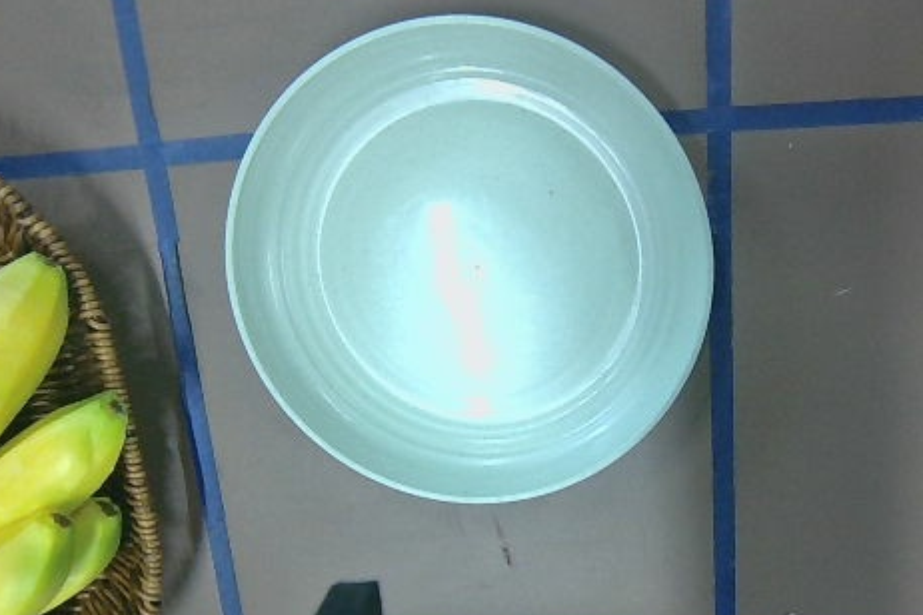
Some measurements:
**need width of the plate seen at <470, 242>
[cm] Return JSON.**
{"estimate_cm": 19.4}

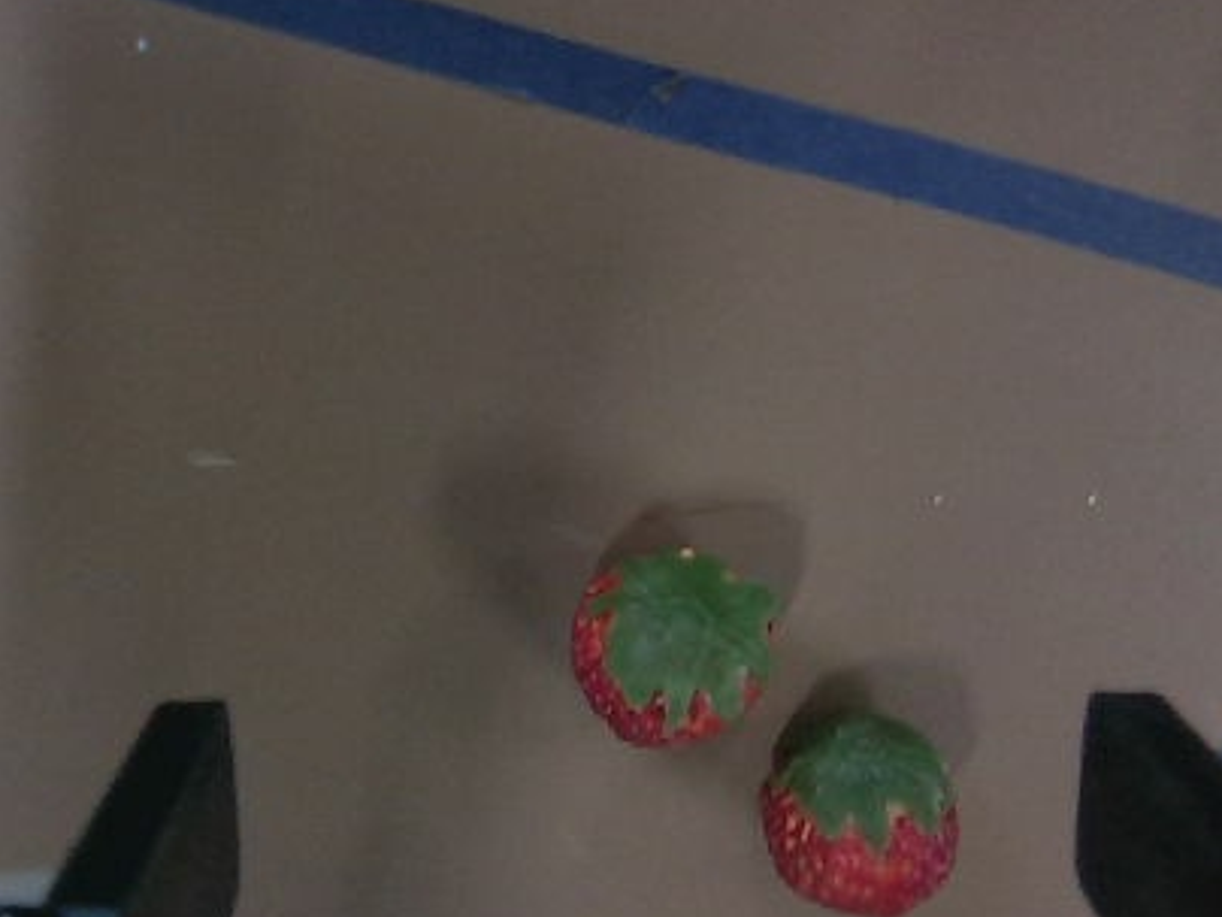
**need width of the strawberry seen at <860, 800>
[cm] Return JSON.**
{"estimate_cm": 3.0}

